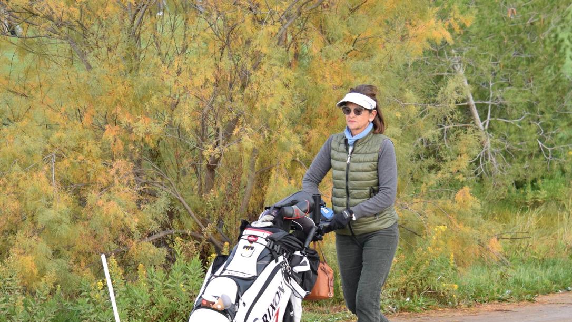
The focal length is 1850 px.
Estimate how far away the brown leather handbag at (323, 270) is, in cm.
1253.1
